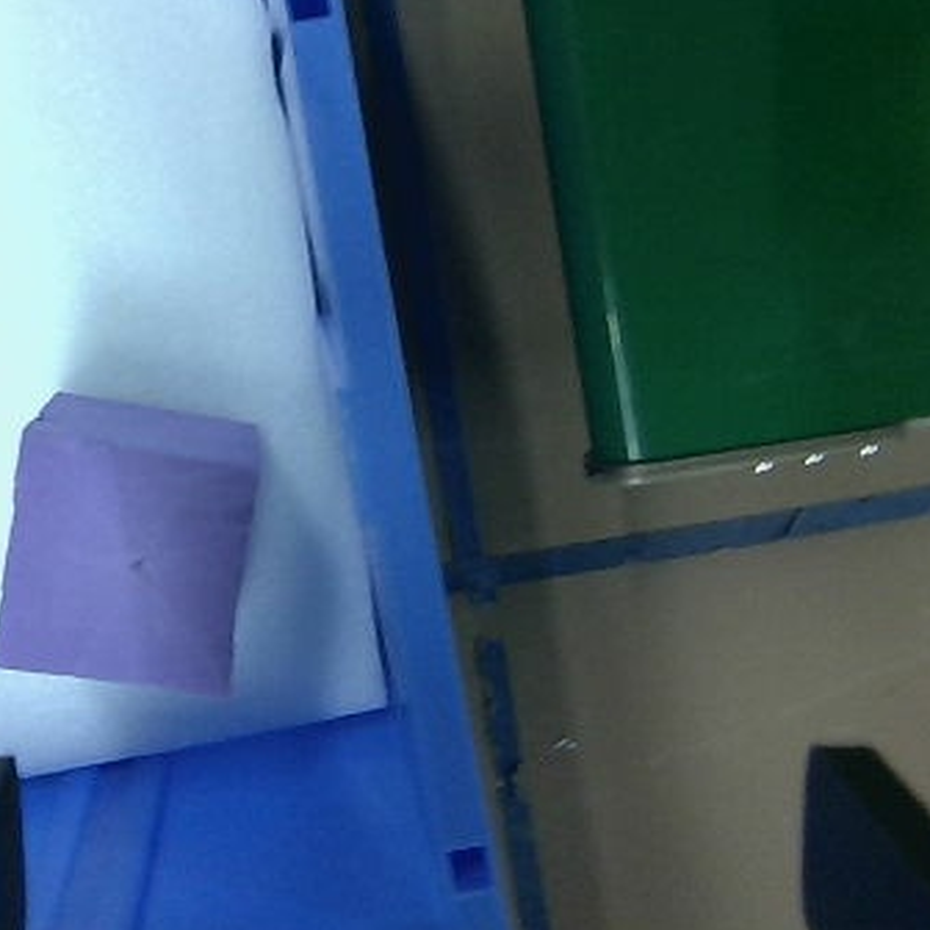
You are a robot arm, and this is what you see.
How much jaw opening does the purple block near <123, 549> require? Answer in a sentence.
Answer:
That'd be about 5.9 centimeters.
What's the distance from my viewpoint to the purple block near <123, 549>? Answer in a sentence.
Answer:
It's 31.9 centimeters away.
